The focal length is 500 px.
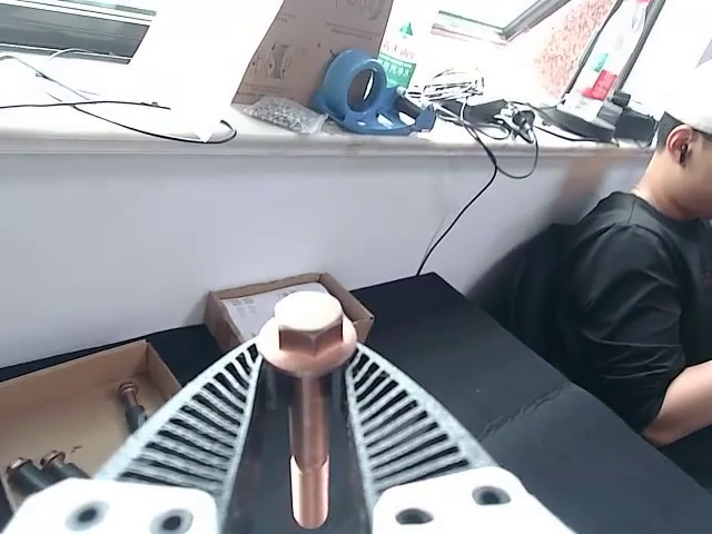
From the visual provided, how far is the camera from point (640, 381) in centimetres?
82.4

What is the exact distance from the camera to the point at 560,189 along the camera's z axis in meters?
0.989

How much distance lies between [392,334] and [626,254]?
1.433ft

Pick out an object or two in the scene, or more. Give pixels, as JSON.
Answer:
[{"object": "bolt", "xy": [308, 428]}]

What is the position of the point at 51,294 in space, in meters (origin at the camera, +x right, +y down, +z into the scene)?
(-0.292, 0.033, 0.502)

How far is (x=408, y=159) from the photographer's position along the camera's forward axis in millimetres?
703

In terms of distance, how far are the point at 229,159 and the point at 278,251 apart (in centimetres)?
15.5

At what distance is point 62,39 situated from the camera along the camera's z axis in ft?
1.930

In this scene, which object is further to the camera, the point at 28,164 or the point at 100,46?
the point at 100,46

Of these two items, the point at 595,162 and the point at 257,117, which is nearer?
the point at 257,117

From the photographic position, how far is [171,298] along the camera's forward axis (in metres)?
0.593

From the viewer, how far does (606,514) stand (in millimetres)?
574

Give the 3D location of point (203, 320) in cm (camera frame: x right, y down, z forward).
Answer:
(-18.2, 7.6, 64.3)

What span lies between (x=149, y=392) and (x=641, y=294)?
0.759 m

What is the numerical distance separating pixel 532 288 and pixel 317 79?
627 millimetres

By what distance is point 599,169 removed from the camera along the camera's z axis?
3.403ft

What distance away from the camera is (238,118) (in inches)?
21.80

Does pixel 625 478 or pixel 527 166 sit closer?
pixel 625 478
